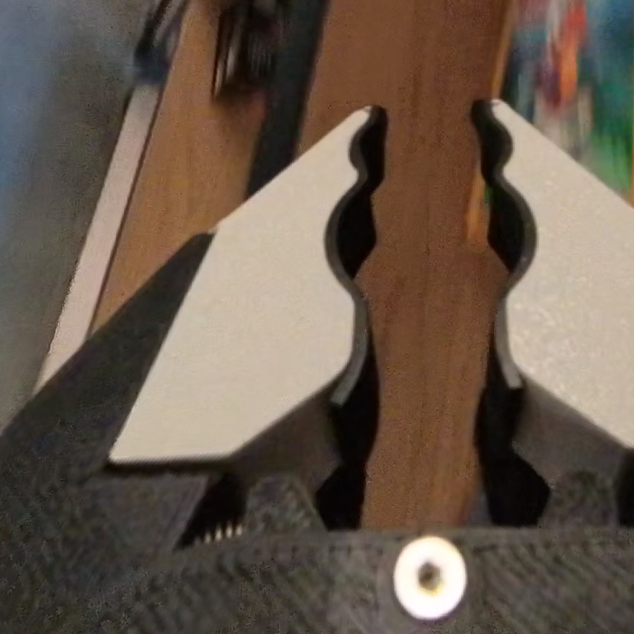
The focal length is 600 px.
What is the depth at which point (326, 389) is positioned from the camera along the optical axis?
0.076 m

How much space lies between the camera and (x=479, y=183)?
0.272m

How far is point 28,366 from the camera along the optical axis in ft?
4.348

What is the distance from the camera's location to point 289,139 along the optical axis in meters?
0.247

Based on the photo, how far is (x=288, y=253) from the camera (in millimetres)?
93

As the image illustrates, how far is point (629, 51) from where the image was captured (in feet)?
0.630

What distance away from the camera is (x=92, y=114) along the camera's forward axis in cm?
130.7
